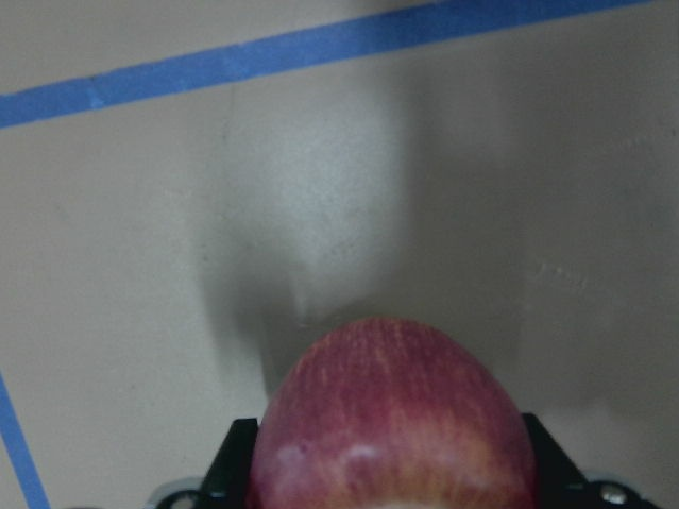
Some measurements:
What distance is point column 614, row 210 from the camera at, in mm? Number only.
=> 142
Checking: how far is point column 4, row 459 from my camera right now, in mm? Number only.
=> 192
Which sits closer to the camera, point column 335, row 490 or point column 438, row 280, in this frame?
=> point column 335, row 490
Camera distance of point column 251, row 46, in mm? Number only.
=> 143
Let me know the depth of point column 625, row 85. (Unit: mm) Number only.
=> 133
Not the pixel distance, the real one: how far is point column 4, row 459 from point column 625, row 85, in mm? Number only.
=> 251
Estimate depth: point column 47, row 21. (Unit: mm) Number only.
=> 148
